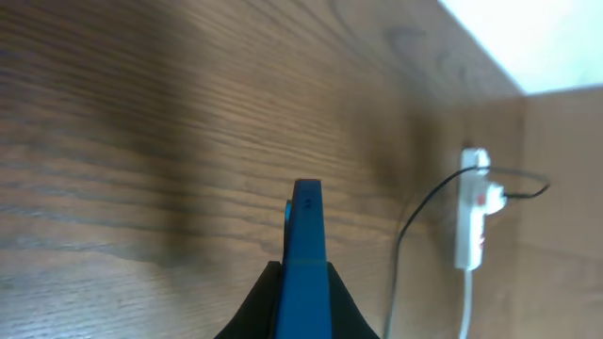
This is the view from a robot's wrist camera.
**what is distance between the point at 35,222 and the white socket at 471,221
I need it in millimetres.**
557 mm

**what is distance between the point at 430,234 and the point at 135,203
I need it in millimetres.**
413 mm

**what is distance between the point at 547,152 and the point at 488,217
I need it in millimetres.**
297 mm

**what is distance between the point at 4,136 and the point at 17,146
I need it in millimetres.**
7 mm

